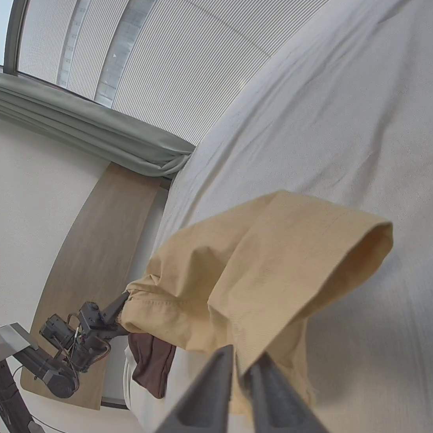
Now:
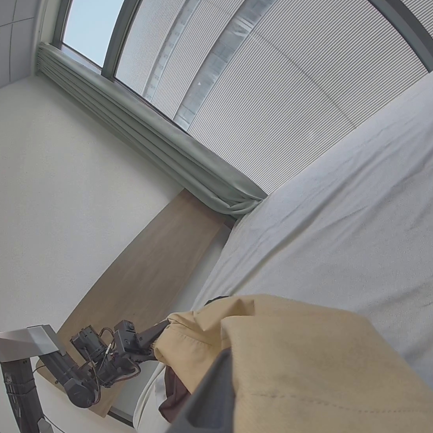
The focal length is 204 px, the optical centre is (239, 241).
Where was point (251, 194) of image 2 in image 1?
[179, 150]
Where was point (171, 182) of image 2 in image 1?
[97, 159]
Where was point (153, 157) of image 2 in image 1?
[72, 139]
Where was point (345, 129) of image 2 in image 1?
[261, 63]
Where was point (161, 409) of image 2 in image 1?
[134, 377]
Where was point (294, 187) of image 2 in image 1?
[218, 130]
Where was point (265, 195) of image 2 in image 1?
[193, 147]
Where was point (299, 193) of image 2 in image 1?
[221, 133]
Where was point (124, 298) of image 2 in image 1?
[78, 287]
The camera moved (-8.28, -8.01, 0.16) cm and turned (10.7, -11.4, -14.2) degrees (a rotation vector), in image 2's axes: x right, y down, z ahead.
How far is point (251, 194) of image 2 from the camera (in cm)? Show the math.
Match in image 1: (179, 150)
Lens distortion: too large to triangulate
Depth by eye: about 140.2 cm
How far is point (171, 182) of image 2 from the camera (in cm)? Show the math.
Match in image 1: (97, 159)
Lens distortion: too large to triangulate
Depth by eye: about 146.1 cm
